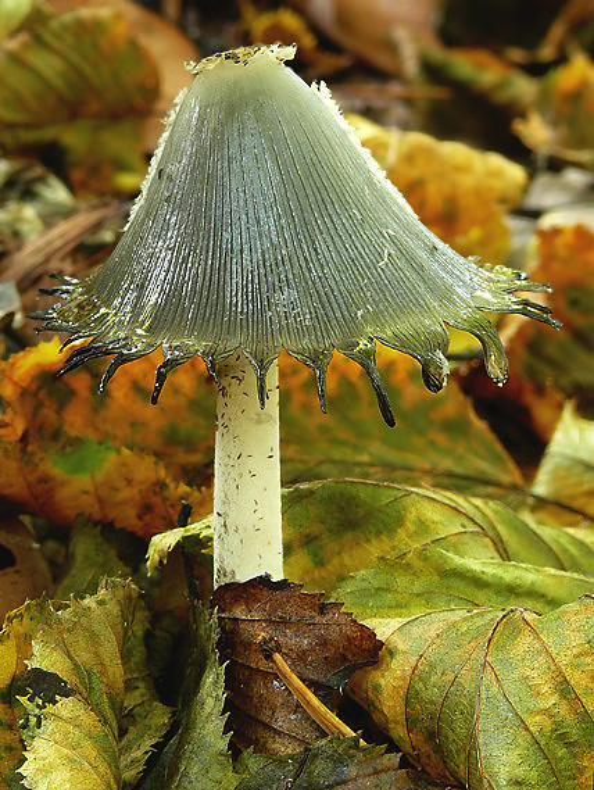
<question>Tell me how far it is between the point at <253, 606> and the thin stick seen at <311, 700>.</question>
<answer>Best guess: 0.6 inches.</answer>
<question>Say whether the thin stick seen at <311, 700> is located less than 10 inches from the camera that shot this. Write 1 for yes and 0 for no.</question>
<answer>1</answer>
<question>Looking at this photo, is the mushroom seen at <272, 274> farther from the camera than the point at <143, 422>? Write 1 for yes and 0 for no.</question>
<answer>0</answer>
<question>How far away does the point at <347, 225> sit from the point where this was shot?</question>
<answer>7.5 inches, roughly.</answer>
